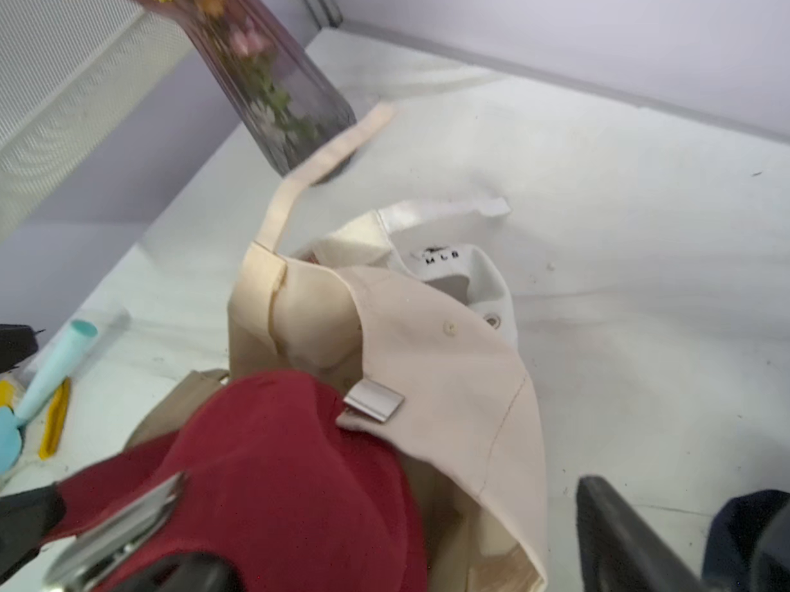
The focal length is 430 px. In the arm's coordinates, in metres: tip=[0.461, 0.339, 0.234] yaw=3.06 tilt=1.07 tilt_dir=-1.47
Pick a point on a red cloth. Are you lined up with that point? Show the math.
Red cloth: at (280, 520)
Spot straight below the gripper: (534, 538)
Error right in the picture: about -0.031 m
Error up in the picture: about -0.004 m
Picture right, in the arm's axes = (cos(yaw), sin(yaw)) = (cos(3.06), sin(3.06)) = (-0.997, 0.082)
Picture up, in the arm's axes = (-sin(yaw), cos(yaw)) = (-0.082, -0.997)
Move = error right * picture right + error up * picture up = -0.031 * (-0.997, 0.082) + (-0.004) * (-0.082, -0.997) = (0.031, 0.001) m
Goal = tip + move = (0.461, 0.339) + (0.031, 0.001) = (0.492, 0.340) m
Length of the move = sqrt(0.031^2 + 0.001^2) = 0.031 m
Lined up (within 0.02 m)? 0.031 >= 0.02, so no
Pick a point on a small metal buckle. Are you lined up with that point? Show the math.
Small metal buckle: at (104, 545)
Spot straight below the gripper: (534, 538)
Error right in the picture: about -0.072 m
Error up in the picture: about -0.008 m
Picture right, in the arm's axes = (cos(yaw), sin(yaw)) = (cos(3.06), sin(3.06)) = (-0.997, 0.082)
Picture up, in the arm's axes = (-sin(yaw), cos(yaw)) = (-0.082, -0.997)
Move = error right * picture right + error up * picture up = -0.072 * (-0.997, 0.082) + (-0.008) * (-0.082, -0.997) = (0.072, 0.002) m
Goal = tip + move = (0.461, 0.339) + (0.072, 0.002) = (0.533, 0.341) m
Length of the move = sqrt(0.072^2 + 0.002^2) = 0.072 m
Lined up (within 0.02 m)? 0.072 >= 0.02, so no
